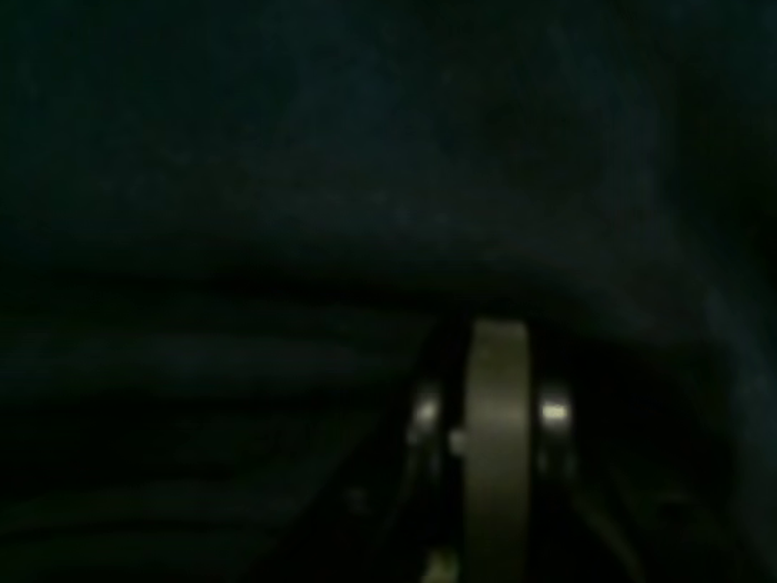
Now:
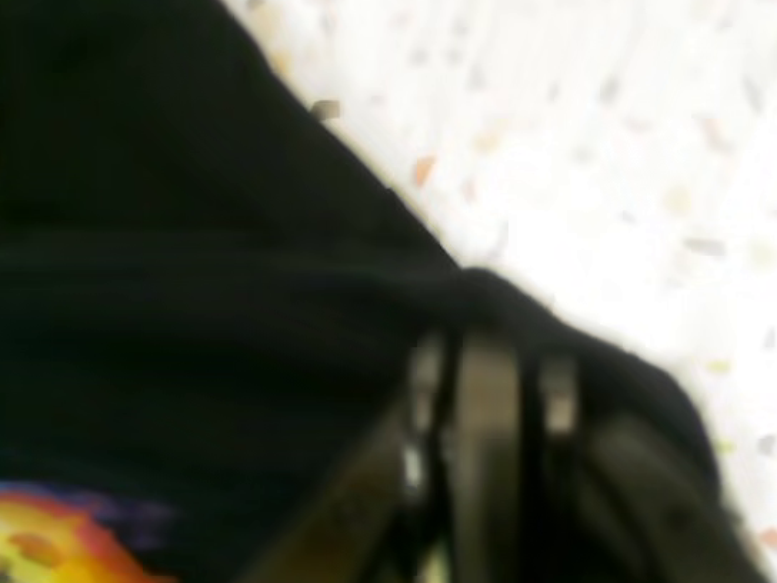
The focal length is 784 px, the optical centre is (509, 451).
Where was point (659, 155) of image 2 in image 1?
out of view
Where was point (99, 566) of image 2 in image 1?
out of view
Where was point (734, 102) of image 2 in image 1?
out of view
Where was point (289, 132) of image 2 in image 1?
out of view
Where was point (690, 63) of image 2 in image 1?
out of view
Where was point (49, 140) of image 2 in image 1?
out of view
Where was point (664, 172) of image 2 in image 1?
out of view
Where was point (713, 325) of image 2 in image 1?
out of view
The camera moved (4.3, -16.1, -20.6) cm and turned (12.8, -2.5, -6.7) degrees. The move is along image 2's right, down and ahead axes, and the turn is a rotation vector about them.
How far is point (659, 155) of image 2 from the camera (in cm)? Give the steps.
In image 1: out of view, so can't triangulate
Estimated depth ≈ 29.2 cm
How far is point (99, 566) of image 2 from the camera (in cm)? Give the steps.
In image 1: out of view, so can't triangulate
Estimated depth ≈ 28.4 cm
